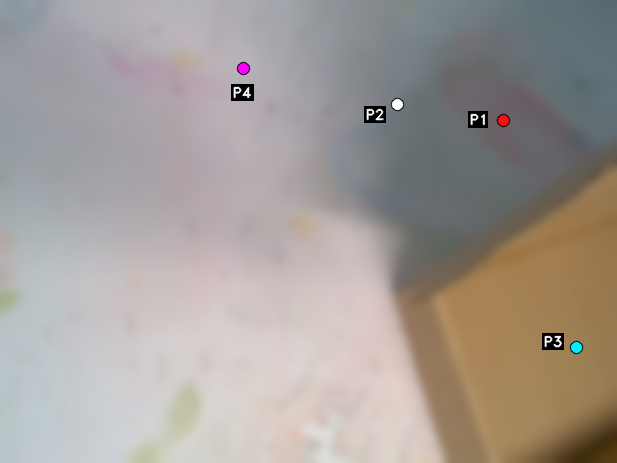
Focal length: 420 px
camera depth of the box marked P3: 33.4 centimeters
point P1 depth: 37.4 centimeters
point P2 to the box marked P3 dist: 23.6 centimeters
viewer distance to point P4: 31.9 centimeters
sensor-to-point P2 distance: 34.7 centimeters
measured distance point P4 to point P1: 23.1 centimeters
